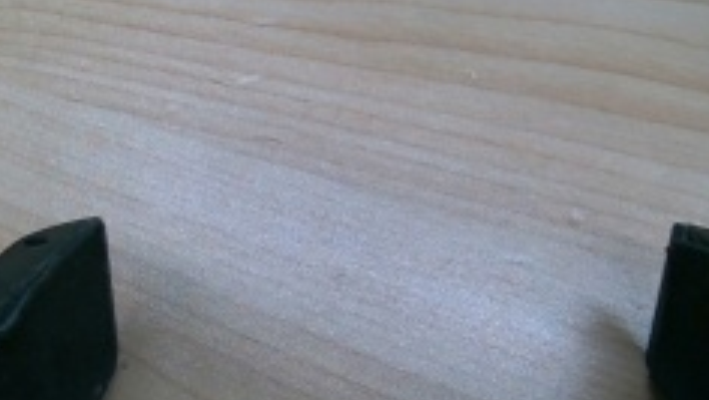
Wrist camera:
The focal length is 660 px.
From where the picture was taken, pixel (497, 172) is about 11.7 centimeters away.
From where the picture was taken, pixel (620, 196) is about 11.6 centimeters away.
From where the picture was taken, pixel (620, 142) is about 12.1 centimeters away.
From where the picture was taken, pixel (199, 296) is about 10.4 centimeters away.
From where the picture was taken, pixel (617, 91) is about 12.7 centimeters away.
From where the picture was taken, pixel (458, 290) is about 10.6 centimeters away.
